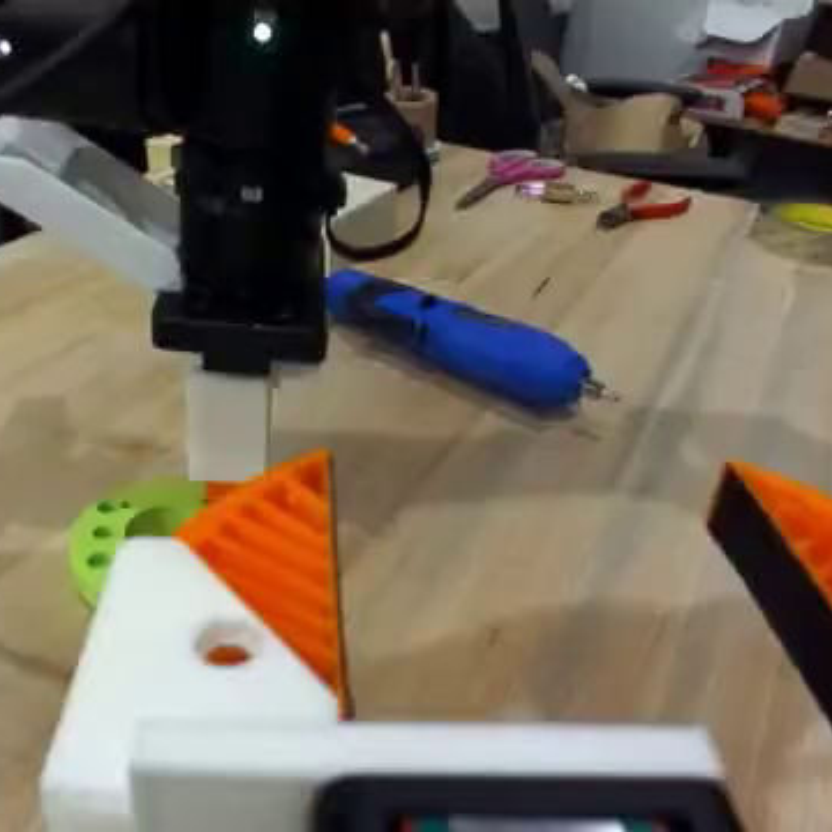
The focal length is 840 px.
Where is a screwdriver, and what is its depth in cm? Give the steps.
Location: (500, 354)
Endpoints: (455, 376), (483, 313)
Size in pixels = √((483 − 455)² + (376 − 313)²) = 69 px
Physical size ≈ 4.4 cm
Distance from the camera = focal length × physical size / size in pixels = 840 × 4.4 / 69 = 53.6 cm
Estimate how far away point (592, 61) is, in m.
2.471
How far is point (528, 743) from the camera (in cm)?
10.6
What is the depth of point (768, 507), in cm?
17.3
